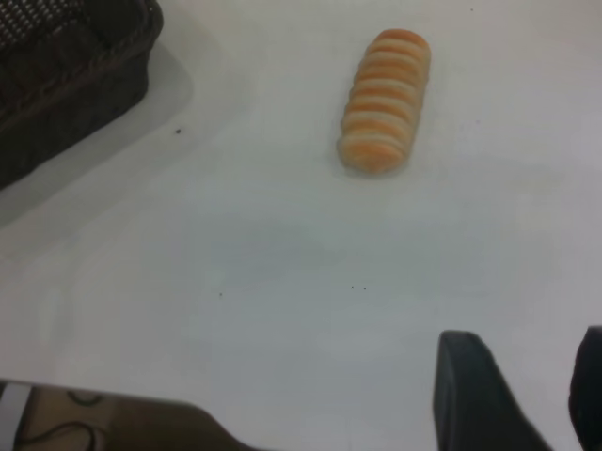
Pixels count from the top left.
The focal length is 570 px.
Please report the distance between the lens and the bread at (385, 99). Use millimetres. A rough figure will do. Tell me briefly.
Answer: I'd say 480mm.
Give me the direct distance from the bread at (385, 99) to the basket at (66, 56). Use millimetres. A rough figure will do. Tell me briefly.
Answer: Just about 292mm.
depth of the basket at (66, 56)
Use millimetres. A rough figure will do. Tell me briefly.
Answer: Around 526mm.
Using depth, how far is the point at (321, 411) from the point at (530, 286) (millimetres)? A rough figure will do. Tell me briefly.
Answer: They're about 186mm apart.
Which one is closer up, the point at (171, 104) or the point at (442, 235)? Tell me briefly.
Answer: Closer: the point at (442, 235)
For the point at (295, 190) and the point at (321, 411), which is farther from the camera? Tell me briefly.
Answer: The point at (295, 190) is farther.
